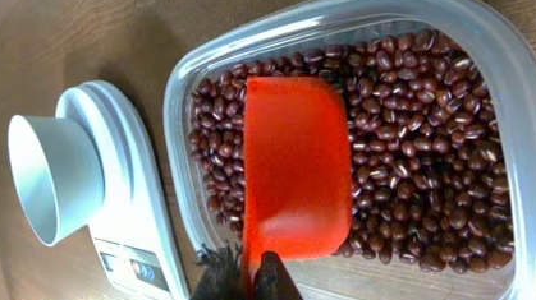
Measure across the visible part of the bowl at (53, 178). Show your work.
Actual size ≈ 10.0 cm
Edges: (39, 117), (76, 228)
Size in pixels = √((76 − 39)² + (228 − 117)²) = 117 px
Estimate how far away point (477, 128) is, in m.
0.146
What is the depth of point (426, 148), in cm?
16.3
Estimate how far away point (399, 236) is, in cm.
16.7
